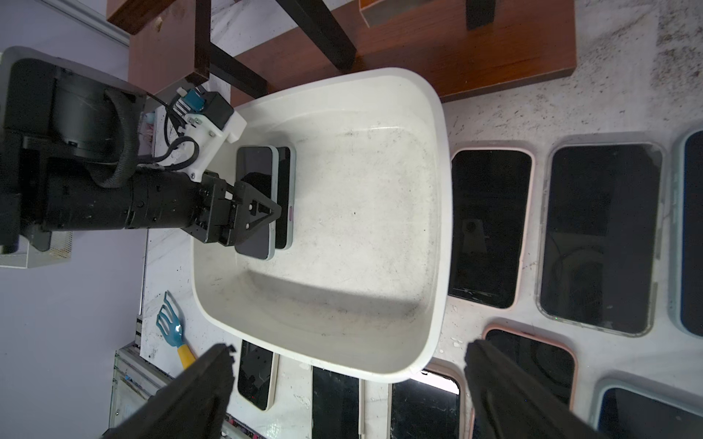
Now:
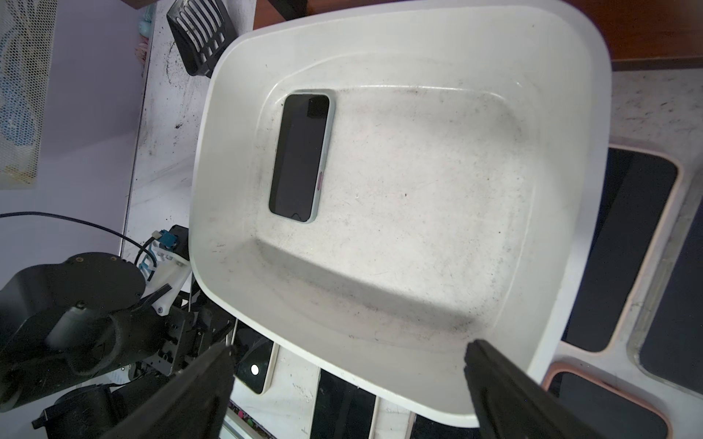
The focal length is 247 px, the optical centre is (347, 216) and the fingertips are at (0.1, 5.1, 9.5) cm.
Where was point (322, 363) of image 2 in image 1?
[302, 357]
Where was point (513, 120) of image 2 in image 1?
[419, 144]
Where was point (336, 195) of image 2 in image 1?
[304, 223]
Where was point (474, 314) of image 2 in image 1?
[417, 299]
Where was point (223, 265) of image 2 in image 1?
[221, 294]
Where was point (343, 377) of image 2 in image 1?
[318, 364]
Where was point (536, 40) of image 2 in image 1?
[406, 92]
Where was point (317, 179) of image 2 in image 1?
[288, 212]
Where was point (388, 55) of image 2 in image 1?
[323, 113]
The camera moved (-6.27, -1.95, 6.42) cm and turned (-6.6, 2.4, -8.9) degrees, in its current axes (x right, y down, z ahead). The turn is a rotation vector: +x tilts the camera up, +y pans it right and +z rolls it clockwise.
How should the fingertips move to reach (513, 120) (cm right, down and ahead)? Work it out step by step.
Match in image 1: (419, 144)
Lens distortion: small
Corrected for the turn = (419, 144) rotated by (6.6, -2.4, 8.9) degrees = (423, 125)
Shift in x = 423 - 513 = -90 px
Pixels from centre = 423 - 347 = 76 px
Depth = (focal length * move right - pixels from centre * move ahead) / shift = (247 * (-6.27) - 76 * 6.42) / (-90) = (-1548.69 - 487.92) / (-90) = -2036.61 / (-90) = 22.6 cm
Right of the camera ≈ 15.3 cm
Down from the camera ≈ -8.2 cm
From the fingertips = (right, down, depth) - fingertips = (15.3, -8.2, 22.6) - (0.1, 5.1, 9.5) = (15.2, -13.3, 13.1) cm
If I closed now, would that point be between the fingertips? no
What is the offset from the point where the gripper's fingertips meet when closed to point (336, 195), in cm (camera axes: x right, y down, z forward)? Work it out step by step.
Match in image 1: (304, 223)
Lens distortion: small
Corrected for the turn = (304, 223) rotated by (6.6, -2.4, 8.9) degrees = (295, 187)
Shift in x = 295 - 336 = -41 px
Pixels from centre = 295 - 347 = -52 px
Depth = (focal length * move right - pixels from centre * move ahead) / shift = (247 * (-6.27) - (-52) * 6.42) / (-41) = (-1548.69 - (-333.84)) / (-41) = -1214.85 / (-41) = 29.6 cm
Right of the camera ≈ -1.4 cm
Down from the camera ≈ -2.3 cm
From the fingertips = (right, down, depth) - fingertips = (-1.4, -2.3, 29.6) - (0.1, 5.1, 9.5) = (-1.5, -7.4, 20.1) cm
If I closed now, would that point be between the fingertips? no
